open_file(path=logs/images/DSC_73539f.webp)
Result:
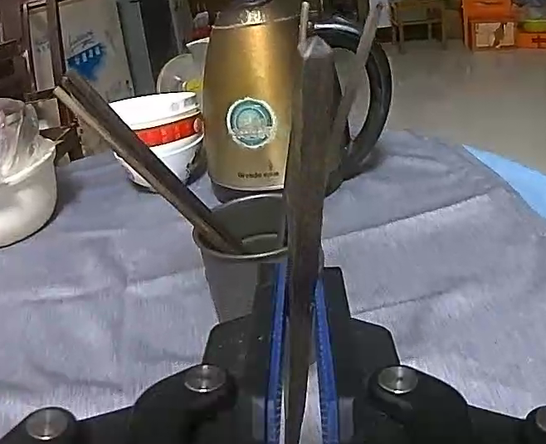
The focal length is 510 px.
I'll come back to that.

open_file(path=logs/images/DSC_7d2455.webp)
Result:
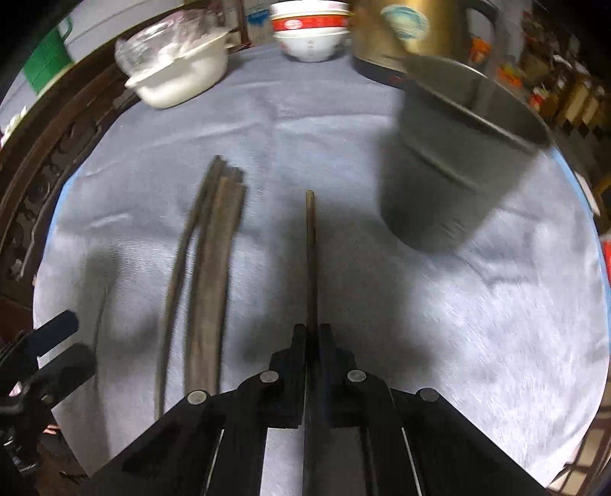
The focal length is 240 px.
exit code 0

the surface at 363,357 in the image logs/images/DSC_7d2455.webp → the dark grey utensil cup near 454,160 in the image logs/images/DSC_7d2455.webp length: 10.4 centimeters
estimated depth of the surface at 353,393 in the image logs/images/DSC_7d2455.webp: 7.4 centimeters
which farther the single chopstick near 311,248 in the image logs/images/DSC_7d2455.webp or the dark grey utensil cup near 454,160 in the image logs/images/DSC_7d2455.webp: The single chopstick
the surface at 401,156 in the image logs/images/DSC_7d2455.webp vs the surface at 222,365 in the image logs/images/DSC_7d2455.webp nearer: The surface at 401,156 in the image logs/images/DSC_7d2455.webp
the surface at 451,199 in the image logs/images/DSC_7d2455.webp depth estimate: 8.8 centimeters
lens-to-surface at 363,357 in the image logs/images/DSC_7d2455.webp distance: 11.8 centimeters
